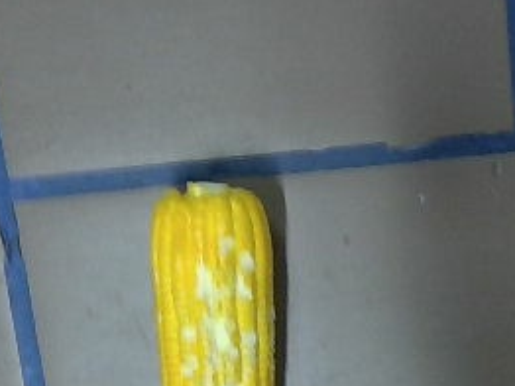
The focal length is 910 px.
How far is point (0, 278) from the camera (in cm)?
41.8
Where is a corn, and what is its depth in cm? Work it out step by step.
Position in the image: (209, 231)
Endpoints: (164, 385), (274, 381)
Apparent size = sqrt((274 - 164)^2 + (385 - 381)^2) = 110 px
Actual size ≈ 4.6 cm
Depth = focal length * actual size / apparent size = 910 * 4.6 / 110 = 38.1 cm
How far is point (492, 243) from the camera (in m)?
0.411
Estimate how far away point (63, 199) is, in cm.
41.0
